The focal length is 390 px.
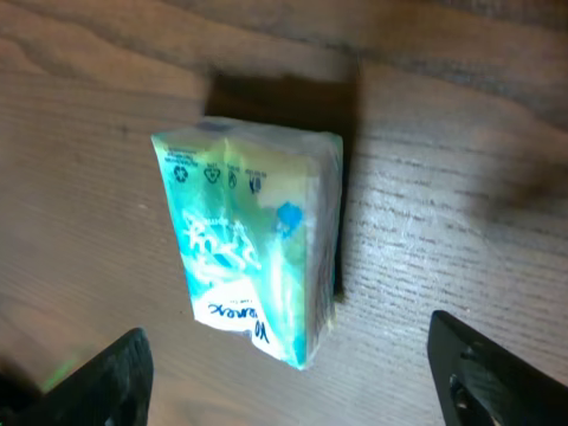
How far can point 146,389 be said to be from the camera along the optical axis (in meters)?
0.09

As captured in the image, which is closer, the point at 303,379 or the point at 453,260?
the point at 453,260

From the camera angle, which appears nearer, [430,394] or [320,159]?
[320,159]

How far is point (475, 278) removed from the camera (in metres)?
0.12

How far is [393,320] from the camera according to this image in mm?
137

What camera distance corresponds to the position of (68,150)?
0.563ft

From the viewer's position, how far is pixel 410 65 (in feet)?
0.31

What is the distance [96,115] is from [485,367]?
0.504 feet

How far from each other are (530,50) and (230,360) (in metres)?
0.18

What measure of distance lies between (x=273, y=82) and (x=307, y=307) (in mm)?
66

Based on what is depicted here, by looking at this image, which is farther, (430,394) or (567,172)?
(430,394)

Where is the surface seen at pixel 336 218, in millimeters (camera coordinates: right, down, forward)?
(16, 2, 119)

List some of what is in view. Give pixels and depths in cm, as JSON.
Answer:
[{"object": "pack", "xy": [251, 237], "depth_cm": 10.3}]

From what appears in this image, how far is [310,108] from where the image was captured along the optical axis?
0.363ft

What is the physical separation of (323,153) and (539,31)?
51mm

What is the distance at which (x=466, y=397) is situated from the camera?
8.1 cm

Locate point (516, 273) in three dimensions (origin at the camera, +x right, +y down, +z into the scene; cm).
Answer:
(6.6, 1.7, 10.9)

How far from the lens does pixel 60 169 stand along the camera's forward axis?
0.18 m
